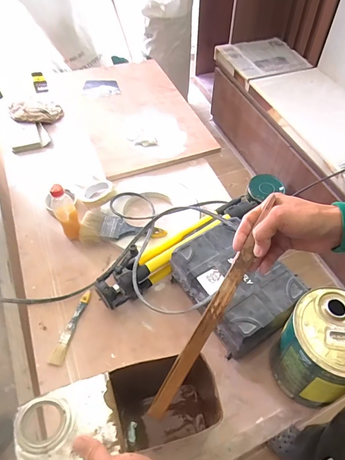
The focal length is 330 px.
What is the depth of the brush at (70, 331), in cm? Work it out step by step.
Edge pixels: (90, 291), (53, 366)
Real size across the view ≈ 18.8 cm
Size in pixels = sqrt((90 - 53)^2 + (366 - 291)^2) = 84 px
Depth = focal length * real size / size in pixels = 330 * 18.8 / 84 = 73.9 cm
